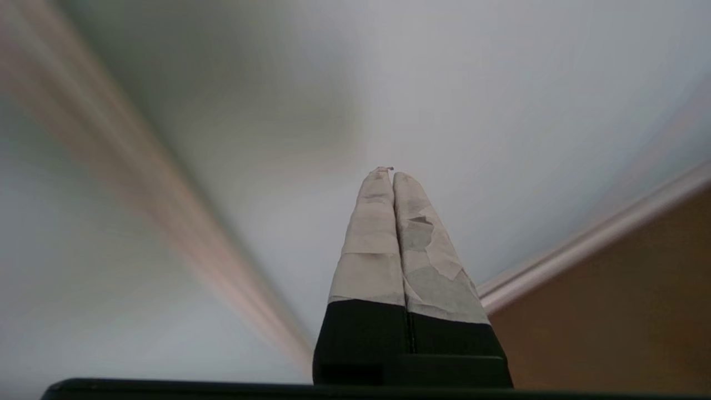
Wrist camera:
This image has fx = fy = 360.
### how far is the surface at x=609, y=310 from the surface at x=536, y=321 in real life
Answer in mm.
204 mm.

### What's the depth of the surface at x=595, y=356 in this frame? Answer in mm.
842 mm.

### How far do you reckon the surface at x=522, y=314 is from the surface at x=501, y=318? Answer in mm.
58 mm.

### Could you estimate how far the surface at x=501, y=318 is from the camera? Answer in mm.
885 mm.

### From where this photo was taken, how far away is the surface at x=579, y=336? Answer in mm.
867 mm.

